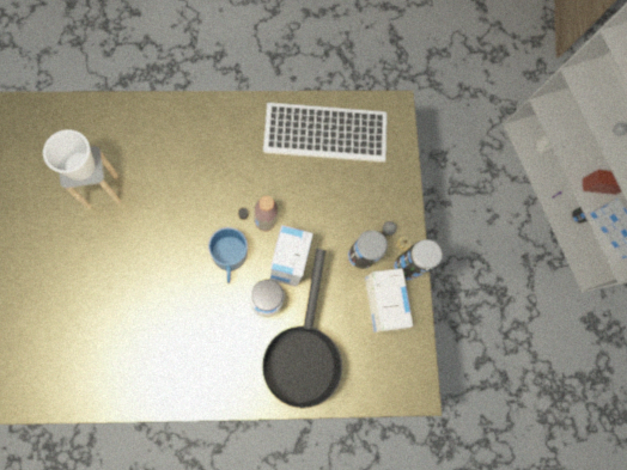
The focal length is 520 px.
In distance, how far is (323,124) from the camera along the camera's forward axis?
1.311m

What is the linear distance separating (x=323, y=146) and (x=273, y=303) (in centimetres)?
44.2

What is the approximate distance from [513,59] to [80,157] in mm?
1913

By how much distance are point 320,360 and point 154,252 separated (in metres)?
0.458

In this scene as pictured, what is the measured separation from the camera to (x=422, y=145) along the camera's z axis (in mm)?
2168

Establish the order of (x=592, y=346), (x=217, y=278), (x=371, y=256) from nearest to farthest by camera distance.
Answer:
1. (x=371, y=256)
2. (x=217, y=278)
3. (x=592, y=346)

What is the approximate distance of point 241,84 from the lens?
215.1cm

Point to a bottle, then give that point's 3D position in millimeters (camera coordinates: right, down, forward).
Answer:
[266,214], at (-104, -44, 1133)

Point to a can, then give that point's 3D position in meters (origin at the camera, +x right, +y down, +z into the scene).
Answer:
(367, 249), at (0.116, 0.031, 1.136)

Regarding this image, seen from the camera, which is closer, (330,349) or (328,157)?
(330,349)

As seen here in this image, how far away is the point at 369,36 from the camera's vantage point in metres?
2.266

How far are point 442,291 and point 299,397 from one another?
102.2cm

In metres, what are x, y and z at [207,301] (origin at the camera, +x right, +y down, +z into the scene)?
(-0.246, 0.156, 1.192)

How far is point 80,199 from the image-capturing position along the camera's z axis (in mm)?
1147

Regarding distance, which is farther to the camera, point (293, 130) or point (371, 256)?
point (293, 130)

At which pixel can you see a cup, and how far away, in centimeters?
[69,154], 106.4 centimeters

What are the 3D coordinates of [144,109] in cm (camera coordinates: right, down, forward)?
(-42.7, -31.7, 129.0)

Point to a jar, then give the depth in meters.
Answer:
(419, 258), 1.112 meters

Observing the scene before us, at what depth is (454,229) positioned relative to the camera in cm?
209.4

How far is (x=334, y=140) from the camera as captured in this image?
4.279ft

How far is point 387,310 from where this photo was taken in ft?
3.785
